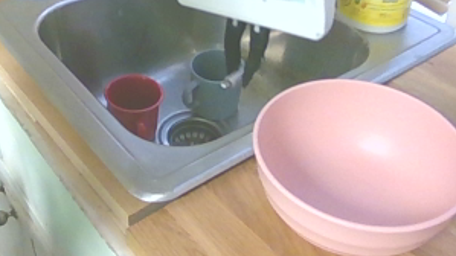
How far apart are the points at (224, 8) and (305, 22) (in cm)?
10.2
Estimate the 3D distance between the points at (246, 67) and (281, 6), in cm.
10.4
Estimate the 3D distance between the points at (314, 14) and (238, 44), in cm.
11.4
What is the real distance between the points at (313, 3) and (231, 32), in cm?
12.0
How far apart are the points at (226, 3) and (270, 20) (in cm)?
5.9
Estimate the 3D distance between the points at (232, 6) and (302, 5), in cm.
8.8
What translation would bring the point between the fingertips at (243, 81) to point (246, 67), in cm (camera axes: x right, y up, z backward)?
0.1, 1.8, 2.5
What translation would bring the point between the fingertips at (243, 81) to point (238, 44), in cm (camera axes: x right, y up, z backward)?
-1.0, 4.7, 3.4
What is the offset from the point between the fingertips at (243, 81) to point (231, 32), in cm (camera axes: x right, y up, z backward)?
-2.0, 6.3, 3.6
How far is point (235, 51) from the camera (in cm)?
76.6
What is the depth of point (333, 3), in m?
0.683
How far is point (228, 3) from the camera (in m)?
0.734
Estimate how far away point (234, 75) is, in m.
0.783
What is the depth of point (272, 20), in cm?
71.3
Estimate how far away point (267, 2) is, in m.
0.706
